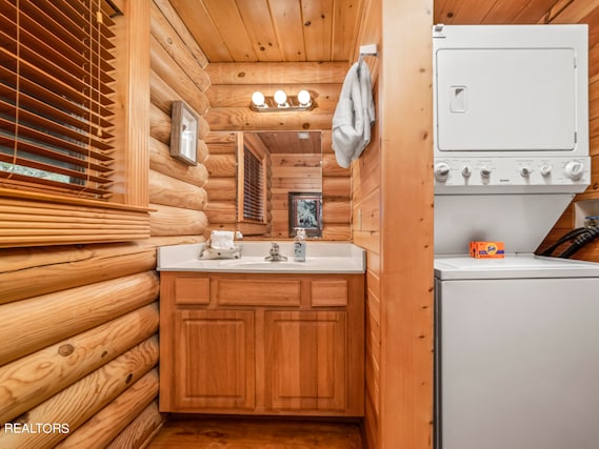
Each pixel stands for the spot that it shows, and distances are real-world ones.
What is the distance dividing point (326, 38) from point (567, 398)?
235 centimetres

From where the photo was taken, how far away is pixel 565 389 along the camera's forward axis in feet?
3.51

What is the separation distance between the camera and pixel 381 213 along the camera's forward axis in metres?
1.12

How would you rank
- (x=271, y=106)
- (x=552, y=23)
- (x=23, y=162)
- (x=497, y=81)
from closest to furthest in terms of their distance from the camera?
(x=23, y=162) < (x=497, y=81) < (x=552, y=23) < (x=271, y=106)

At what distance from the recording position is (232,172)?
232 centimetres

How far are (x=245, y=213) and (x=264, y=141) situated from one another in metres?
0.59

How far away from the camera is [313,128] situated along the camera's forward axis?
88.9 inches

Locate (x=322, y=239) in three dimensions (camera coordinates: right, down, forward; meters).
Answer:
(0.19, 0.12, 2.25)

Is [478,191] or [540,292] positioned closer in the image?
[540,292]

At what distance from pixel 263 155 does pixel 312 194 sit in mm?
488

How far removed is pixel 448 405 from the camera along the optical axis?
42.9 inches

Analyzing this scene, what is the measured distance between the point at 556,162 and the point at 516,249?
1.55 feet

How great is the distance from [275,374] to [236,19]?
219cm

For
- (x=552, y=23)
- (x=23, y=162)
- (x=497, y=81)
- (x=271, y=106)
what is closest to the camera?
(x=23, y=162)

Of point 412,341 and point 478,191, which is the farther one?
point 478,191

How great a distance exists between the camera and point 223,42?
210 centimetres

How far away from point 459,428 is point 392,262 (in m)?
0.69

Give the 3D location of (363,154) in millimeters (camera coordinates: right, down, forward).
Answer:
(373, -405, 1649)

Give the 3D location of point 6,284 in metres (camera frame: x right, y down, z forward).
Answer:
(-0.85, 0.18, 0.88)

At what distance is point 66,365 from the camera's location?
1066 millimetres

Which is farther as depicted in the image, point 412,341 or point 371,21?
point 371,21

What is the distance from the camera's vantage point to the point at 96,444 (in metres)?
1.21

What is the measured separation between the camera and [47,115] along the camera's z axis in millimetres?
1096
